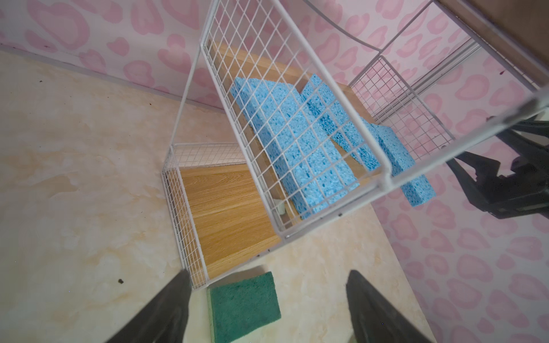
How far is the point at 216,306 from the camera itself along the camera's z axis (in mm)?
277

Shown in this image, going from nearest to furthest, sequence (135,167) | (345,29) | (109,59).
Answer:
(135,167) → (109,59) → (345,29)

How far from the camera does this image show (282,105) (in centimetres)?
16.5

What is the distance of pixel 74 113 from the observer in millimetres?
314

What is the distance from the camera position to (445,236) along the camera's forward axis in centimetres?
59.9

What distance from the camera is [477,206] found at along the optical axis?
25.1cm

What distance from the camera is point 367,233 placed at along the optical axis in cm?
61.9

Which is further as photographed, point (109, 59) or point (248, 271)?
point (109, 59)

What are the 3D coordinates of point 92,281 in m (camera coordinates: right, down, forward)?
(-0.216, 0.128, 0.235)

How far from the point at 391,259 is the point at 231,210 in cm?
57.1

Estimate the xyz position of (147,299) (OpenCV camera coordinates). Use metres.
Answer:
(-0.161, 0.161, 0.255)

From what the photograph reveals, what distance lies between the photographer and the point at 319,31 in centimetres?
45.2

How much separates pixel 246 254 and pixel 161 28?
0.430 meters

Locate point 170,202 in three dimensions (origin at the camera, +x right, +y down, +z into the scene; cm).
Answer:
(-16.6, 5.1, 32.4)

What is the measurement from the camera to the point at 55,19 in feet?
1.042

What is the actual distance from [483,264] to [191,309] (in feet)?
2.477

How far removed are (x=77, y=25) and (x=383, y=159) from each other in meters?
0.509

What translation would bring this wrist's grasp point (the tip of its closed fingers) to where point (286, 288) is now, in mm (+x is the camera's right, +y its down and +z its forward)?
(35, 164, 279)

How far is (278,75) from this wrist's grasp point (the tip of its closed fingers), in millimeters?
183

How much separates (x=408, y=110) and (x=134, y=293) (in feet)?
2.943

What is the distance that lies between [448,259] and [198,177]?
761 mm

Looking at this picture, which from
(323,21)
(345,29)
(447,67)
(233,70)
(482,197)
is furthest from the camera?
(447,67)

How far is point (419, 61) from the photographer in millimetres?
619

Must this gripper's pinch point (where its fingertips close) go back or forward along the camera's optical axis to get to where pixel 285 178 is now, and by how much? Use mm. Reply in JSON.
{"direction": "forward", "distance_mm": 41}

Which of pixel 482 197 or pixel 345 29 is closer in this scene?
pixel 482 197

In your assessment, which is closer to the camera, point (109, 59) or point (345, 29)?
point (109, 59)

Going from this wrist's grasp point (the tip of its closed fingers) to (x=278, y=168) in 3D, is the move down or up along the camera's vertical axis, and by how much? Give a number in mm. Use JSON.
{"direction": "up", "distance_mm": 52}
